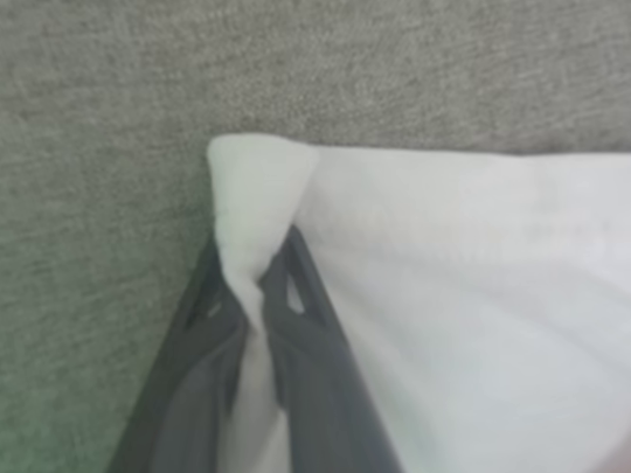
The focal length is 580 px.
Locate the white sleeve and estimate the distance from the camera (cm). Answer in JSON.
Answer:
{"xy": [496, 285], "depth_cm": 10.2}

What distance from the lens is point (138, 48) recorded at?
80mm

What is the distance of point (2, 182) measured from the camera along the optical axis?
0.077m

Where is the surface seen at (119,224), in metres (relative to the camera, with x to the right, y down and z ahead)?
(-0.029, -0.002, 0.083)

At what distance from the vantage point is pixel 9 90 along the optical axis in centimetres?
7.5

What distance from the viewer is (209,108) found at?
8.4cm

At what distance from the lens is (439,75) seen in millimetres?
94

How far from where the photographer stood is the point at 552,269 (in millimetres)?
106

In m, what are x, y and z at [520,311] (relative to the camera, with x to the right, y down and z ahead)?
(0.036, 0.013, 0.104)

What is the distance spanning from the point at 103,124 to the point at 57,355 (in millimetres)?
34

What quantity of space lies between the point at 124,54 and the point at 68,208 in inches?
0.92

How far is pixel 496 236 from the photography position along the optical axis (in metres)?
0.101

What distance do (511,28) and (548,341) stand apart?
0.056m

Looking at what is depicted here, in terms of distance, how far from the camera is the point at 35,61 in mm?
76

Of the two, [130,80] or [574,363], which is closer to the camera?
[130,80]

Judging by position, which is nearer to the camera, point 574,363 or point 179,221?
point 179,221
